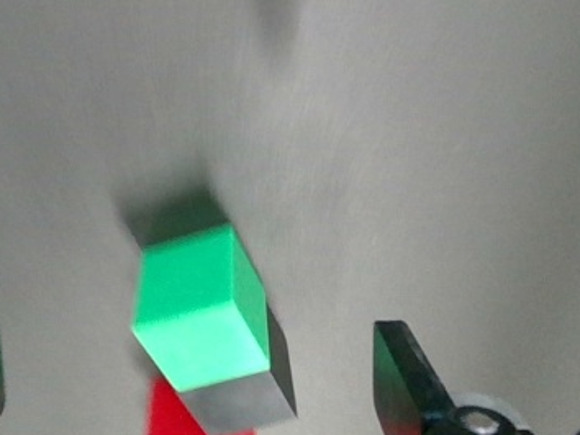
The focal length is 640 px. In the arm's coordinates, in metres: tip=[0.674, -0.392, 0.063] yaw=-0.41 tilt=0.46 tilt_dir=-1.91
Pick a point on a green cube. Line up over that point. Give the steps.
Green cube: at (200, 318)
Where the gripper would land: (191, 203)
Gap right in the image ≈ 0.002 m
Gap up in the image ≈ -0.013 m
Image right, in the arm's axes = (cos(yaw), sin(yaw)) = (cos(-0.41), sin(-0.41)) = (0.917, -0.399)
Image up, in the arm's axes = (-sin(yaw), cos(yaw)) = (0.399, 0.917)
Move = gap right × image right + gap up × image up = 0.002 × (0.917, -0.399) + (-0.013) × (0.399, 0.917) = (-0.003, -0.013) m
Target = tip + move = (0.674, -0.392) + (-0.003, -0.013) = (0.671, -0.405) m
Distance to move = √((-0.003)² + (-0.013)²) = 0.013 m
Lined up to begin with (within 0.02 m)? 0.013 < 0.02, so yes
